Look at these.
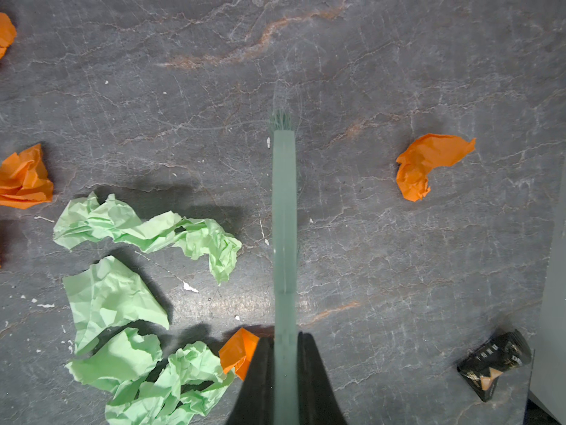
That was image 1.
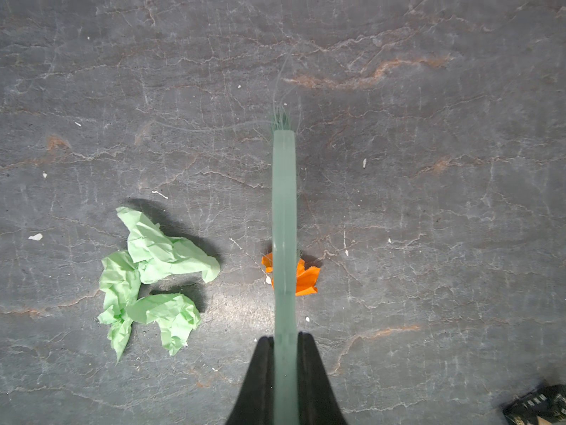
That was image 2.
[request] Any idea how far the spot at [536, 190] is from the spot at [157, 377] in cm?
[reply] Close to 45.2 cm.
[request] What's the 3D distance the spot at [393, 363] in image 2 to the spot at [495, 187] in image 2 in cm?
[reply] Somewhere around 21.5 cm.
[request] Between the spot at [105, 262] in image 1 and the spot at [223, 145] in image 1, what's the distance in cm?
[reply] The distance is about 14.1 cm.
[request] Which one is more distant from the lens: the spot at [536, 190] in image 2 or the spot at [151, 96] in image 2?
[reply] Probably the spot at [536, 190] in image 2.
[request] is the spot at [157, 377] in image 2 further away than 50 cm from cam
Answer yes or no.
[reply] No.
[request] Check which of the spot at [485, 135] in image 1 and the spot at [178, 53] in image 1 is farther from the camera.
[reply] the spot at [485, 135] in image 1
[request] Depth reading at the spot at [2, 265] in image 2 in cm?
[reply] Roughly 22.0 cm from the viewpoint.
